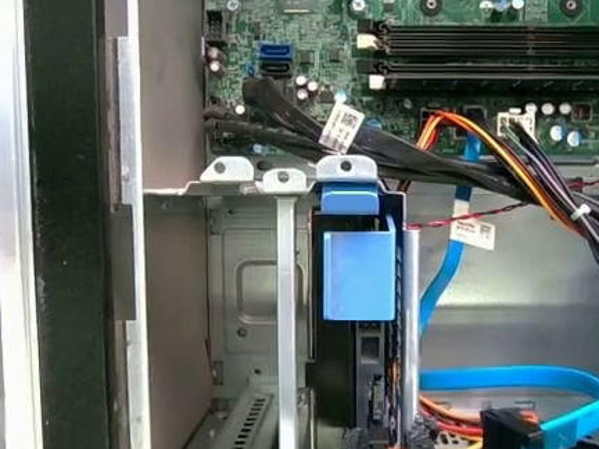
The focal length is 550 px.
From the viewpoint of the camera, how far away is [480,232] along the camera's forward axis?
0.253 m

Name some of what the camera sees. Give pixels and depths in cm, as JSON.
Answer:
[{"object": "disk", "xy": [361, 266], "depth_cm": 15.8}]

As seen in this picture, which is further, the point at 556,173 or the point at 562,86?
the point at 562,86

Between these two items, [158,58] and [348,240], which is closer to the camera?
[348,240]

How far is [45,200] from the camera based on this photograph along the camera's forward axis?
0.486 ft

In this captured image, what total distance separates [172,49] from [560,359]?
0.268 m

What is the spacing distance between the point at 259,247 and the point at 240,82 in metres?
0.091

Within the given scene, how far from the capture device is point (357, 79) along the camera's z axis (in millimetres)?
292

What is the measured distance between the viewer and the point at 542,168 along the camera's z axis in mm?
238

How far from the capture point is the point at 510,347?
309 millimetres

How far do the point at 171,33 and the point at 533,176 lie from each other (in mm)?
172

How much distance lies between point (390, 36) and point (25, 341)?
27.3 cm

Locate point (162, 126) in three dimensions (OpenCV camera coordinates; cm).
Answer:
(-5.7, -4.1, 24.0)

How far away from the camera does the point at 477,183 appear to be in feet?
0.789

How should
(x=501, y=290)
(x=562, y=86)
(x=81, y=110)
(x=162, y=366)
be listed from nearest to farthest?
(x=81, y=110)
(x=162, y=366)
(x=562, y=86)
(x=501, y=290)

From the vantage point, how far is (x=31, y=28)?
14.6 cm

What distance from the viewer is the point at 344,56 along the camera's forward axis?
29.2 centimetres

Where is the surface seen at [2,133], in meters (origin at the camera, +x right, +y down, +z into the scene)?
(-0.171, -0.052, 0.334)
